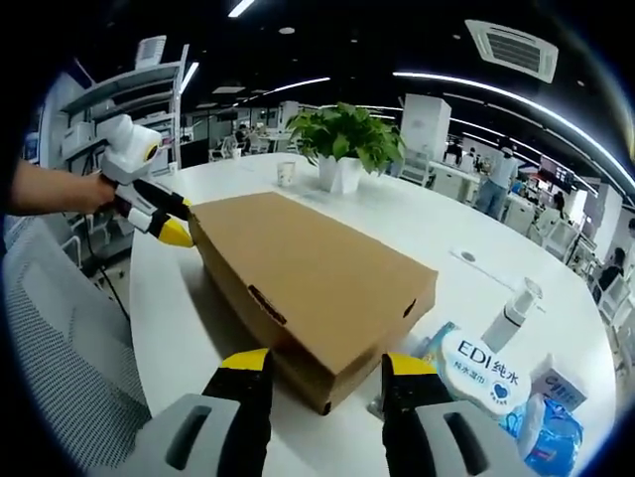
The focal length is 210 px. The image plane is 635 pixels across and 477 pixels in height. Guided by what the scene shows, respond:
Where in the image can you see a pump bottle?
(511, 313)

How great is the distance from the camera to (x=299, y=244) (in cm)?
17.6

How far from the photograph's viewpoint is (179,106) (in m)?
1.136

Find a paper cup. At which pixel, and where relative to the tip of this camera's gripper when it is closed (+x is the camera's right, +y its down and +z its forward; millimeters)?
(286, 173), offset (-156, -342, 553)

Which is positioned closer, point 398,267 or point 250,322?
point 250,322

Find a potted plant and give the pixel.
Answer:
(347, 134)

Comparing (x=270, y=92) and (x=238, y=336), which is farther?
(x=270, y=92)

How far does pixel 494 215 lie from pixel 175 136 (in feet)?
12.012

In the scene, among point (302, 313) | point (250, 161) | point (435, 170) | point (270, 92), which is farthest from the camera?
point (270, 92)

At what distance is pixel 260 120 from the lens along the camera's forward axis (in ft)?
18.053

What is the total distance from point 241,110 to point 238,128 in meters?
0.811

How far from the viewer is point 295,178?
81.9 cm

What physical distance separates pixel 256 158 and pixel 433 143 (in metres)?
4.607

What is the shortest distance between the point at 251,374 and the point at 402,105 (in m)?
6.268

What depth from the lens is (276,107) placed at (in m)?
5.497

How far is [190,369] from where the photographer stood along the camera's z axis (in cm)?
16.2

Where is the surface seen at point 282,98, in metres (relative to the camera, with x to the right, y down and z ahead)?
(-1.441, -4.958, 5.157)

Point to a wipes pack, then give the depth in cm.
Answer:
(486, 373), 11.5 cm

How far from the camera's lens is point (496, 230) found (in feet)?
2.056

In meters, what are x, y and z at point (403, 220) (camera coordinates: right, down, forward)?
(0.207, -0.098, 0.546)

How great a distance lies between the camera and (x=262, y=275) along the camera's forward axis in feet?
0.448
